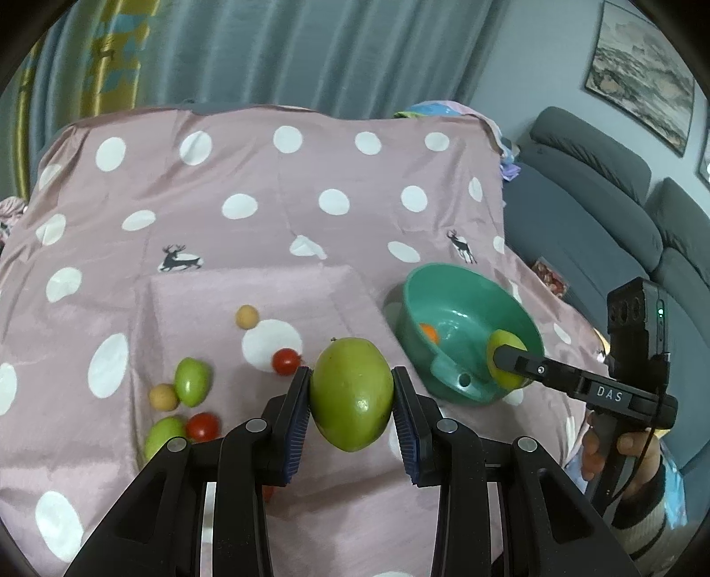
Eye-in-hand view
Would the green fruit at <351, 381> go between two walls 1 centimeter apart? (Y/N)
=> N
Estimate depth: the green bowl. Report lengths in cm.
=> 40.0
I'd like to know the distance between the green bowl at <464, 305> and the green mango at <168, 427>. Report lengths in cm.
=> 40.8
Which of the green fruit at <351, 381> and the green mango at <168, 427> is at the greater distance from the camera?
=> green mango
